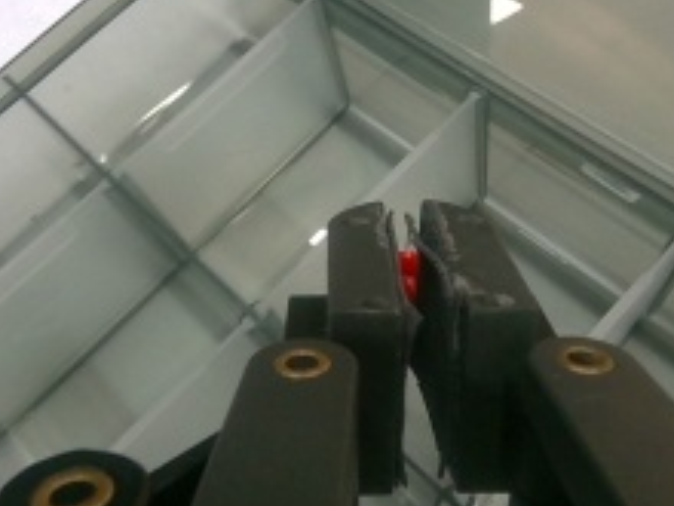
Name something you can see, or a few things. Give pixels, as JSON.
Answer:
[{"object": "red pushpin", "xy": [408, 271]}]

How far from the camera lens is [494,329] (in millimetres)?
78

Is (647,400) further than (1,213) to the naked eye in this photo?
No

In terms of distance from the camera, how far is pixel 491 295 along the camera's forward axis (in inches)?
3.16

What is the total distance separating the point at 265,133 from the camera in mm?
171

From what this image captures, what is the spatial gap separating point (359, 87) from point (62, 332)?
0.334 ft

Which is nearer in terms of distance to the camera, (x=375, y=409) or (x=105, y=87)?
(x=375, y=409)

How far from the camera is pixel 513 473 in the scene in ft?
0.252

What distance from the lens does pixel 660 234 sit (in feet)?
0.512

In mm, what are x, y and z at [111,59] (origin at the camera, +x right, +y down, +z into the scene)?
(-60, -52, 182)

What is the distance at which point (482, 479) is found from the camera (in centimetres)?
7.9

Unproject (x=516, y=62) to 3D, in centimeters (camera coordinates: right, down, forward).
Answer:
(5.0, -5.3, 18.7)

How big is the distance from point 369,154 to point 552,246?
0.055m

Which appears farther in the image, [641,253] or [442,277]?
[641,253]

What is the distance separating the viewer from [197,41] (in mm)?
199

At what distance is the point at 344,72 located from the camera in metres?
0.180

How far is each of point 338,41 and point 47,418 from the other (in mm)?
120

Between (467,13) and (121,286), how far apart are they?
125 millimetres
